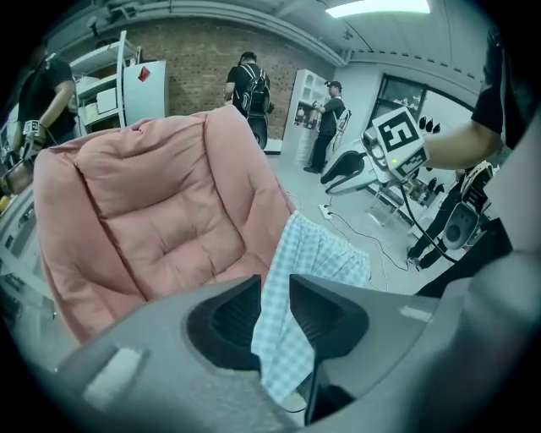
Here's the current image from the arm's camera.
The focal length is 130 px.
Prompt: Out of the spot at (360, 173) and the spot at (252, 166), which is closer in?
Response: The spot at (360, 173) is nearer the lens.

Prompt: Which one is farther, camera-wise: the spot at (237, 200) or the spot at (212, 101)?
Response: My answer is the spot at (212, 101).

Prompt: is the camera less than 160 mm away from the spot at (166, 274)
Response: nope

